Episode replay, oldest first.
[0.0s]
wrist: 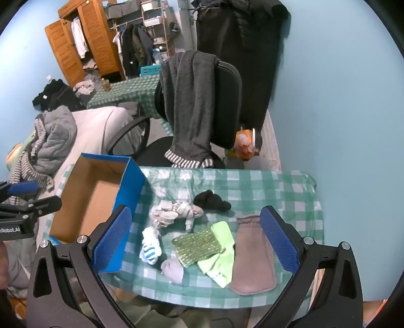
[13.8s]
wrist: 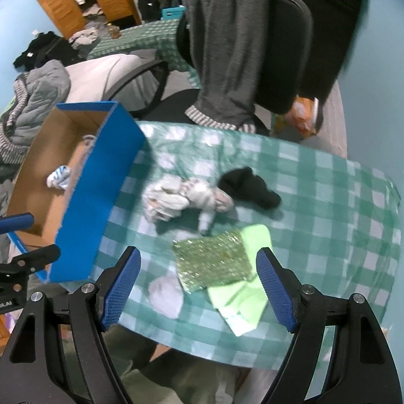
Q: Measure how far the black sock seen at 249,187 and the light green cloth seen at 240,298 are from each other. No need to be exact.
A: about 0.16 m
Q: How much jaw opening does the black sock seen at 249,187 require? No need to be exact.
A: about 0.04 m
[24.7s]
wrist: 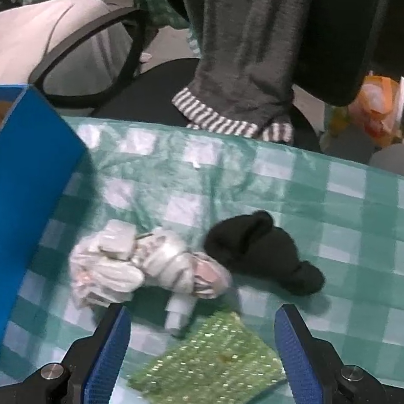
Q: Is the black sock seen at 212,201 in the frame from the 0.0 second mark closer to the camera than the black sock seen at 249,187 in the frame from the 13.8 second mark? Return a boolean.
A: false
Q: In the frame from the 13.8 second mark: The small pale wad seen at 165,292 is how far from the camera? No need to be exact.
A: about 0.24 m
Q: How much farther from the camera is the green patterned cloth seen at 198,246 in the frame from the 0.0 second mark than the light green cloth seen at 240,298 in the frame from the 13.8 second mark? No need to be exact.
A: 0.09 m
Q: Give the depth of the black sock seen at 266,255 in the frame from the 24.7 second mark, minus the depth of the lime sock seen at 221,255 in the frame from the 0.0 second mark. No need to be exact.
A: -0.10 m
